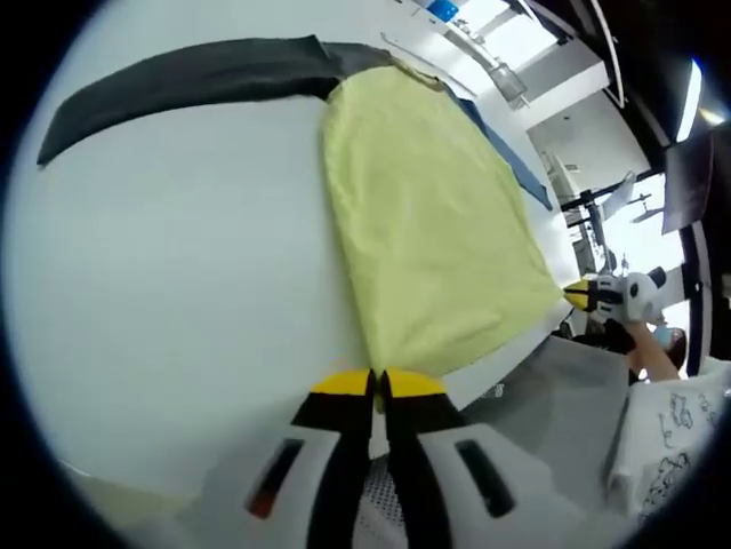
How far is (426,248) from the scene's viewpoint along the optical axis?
191mm

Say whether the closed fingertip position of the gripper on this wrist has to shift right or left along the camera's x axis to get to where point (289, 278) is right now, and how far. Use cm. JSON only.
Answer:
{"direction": "left", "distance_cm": 4.6}

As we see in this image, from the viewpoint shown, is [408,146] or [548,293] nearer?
[408,146]

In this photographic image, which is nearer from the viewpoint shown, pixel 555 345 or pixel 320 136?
pixel 320 136

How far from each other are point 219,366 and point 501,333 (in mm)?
252

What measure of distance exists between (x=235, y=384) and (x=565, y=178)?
257.6 centimetres

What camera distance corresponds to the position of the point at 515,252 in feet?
0.963

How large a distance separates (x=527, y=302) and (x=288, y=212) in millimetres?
298

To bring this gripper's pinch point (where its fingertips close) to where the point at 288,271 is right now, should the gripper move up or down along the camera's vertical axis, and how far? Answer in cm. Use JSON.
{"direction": "up", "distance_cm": 4.8}

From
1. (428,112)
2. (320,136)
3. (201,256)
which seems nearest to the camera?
(201,256)

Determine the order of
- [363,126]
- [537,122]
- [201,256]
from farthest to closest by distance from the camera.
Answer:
1. [537,122]
2. [363,126]
3. [201,256]

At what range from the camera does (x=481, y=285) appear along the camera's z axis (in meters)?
0.225

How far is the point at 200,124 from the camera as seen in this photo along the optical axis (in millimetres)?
113

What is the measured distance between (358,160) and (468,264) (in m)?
0.138

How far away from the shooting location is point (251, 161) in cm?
13.2

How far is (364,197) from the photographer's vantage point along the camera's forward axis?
170mm

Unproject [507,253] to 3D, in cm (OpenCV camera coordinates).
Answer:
(16.9, -1.8, 27.5)

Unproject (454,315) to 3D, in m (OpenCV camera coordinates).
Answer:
(0.065, 0.040, 0.191)

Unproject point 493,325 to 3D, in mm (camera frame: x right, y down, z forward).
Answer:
(121, 59, 220)

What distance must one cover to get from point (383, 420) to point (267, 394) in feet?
0.254

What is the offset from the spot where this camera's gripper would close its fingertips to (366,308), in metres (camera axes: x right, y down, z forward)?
(-0.004, -0.025, 0.024)

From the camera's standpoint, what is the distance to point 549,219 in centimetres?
49.3

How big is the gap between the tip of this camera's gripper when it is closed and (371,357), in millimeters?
17

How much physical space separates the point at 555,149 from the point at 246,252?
5553 millimetres

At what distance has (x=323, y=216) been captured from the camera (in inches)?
5.96

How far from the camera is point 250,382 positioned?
0.103m

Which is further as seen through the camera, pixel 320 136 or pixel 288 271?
pixel 320 136
